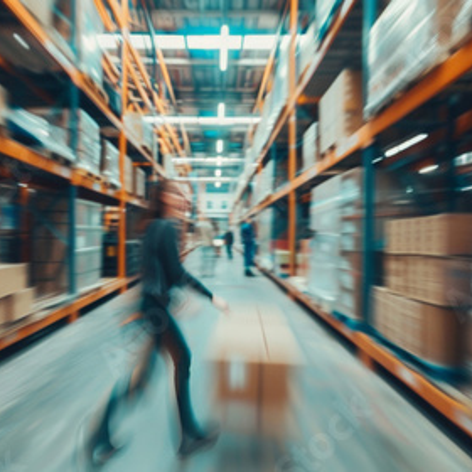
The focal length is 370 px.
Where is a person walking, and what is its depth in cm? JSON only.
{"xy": [160, 332], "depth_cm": 225.4}
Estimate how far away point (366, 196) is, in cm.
315.3
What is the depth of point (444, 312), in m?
2.463
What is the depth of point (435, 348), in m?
2.506
